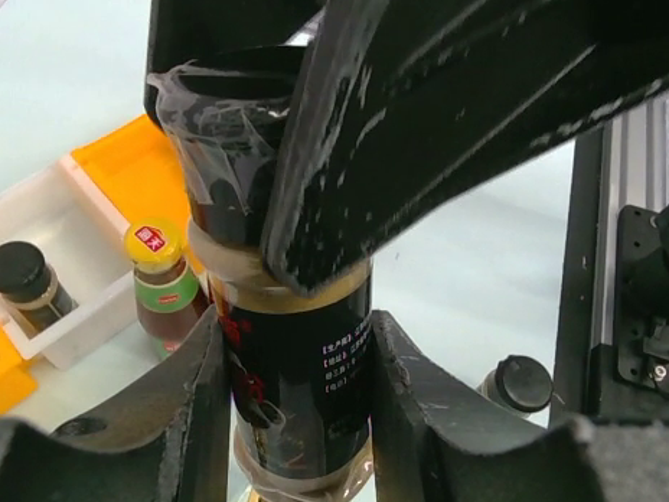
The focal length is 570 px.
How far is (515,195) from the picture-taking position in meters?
0.614

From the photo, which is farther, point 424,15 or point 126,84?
point 126,84

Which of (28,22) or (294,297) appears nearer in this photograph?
(294,297)

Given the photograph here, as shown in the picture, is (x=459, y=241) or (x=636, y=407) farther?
(x=459, y=241)

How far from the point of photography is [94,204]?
0.463 m

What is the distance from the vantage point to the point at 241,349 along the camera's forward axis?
12.0 centimetres

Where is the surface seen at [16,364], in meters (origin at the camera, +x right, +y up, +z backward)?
(-0.225, -0.080, -0.387)

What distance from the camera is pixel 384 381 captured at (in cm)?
10.3

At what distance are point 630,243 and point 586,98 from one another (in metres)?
0.561

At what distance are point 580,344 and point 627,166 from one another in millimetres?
236

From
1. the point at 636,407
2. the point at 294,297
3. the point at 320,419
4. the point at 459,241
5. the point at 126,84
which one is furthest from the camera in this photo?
the point at 126,84

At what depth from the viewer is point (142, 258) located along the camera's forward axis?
1.038ft

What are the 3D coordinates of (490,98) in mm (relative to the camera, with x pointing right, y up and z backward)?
(25, 24, -91)

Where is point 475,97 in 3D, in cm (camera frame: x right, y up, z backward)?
(2.2, 2.4, -8.9)

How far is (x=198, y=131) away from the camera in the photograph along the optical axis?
92 millimetres

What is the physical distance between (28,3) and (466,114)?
76.1 centimetres

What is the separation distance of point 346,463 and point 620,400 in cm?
44.8

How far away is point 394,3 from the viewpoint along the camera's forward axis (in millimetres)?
72

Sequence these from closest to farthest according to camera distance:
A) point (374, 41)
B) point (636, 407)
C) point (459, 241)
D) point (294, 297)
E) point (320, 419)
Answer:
point (374, 41) < point (294, 297) < point (320, 419) < point (636, 407) < point (459, 241)

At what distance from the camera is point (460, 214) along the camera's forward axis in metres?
0.593

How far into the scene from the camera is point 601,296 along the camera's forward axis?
1.834ft

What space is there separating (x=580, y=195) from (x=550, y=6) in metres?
0.595

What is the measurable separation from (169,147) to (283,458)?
0.507 m
